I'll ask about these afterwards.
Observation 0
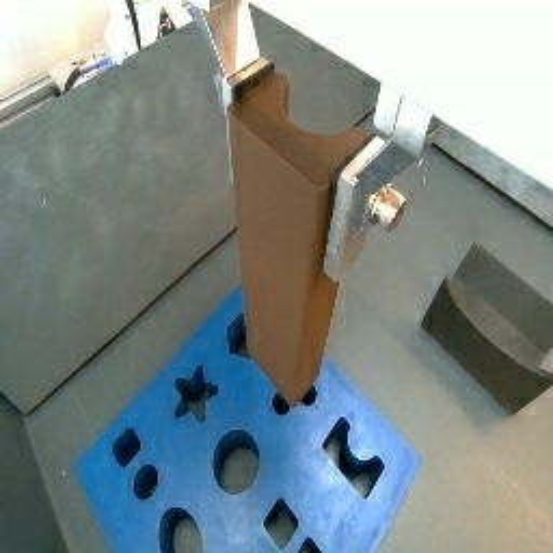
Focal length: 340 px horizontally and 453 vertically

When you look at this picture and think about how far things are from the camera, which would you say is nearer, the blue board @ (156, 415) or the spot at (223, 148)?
the blue board @ (156, 415)
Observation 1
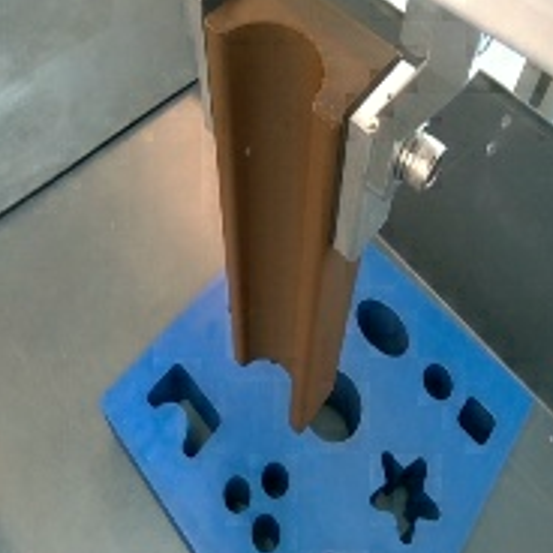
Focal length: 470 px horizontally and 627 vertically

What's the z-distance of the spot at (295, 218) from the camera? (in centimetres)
15.6 centimetres
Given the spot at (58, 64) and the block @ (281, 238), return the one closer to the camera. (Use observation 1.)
the block @ (281, 238)
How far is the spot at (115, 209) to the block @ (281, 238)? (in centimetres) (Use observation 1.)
34.6 centimetres
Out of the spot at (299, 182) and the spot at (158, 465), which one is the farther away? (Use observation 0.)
the spot at (158, 465)
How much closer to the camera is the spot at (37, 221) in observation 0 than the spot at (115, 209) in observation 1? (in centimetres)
10.3 centimetres
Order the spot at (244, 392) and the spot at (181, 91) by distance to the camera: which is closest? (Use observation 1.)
the spot at (244, 392)
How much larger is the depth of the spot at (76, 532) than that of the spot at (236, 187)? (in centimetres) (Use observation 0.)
17.6 centimetres
